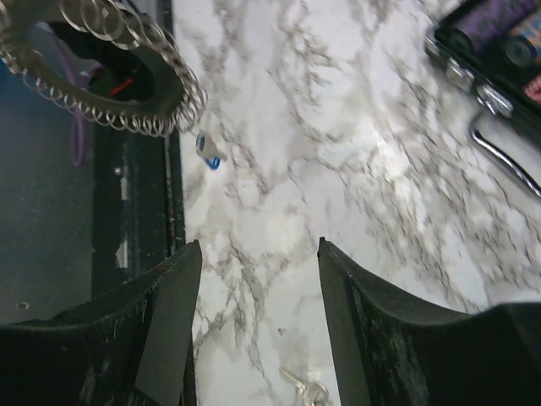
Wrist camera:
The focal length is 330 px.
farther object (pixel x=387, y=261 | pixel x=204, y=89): pixel x=204, y=89
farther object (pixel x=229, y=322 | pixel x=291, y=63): pixel x=291, y=63
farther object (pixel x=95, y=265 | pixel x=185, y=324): pixel x=95, y=265
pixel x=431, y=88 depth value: 14.0 inches
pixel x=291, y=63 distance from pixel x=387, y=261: 10.9 inches
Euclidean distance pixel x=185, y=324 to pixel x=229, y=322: 10.2 inches
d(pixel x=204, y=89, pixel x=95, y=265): 11.4 inches
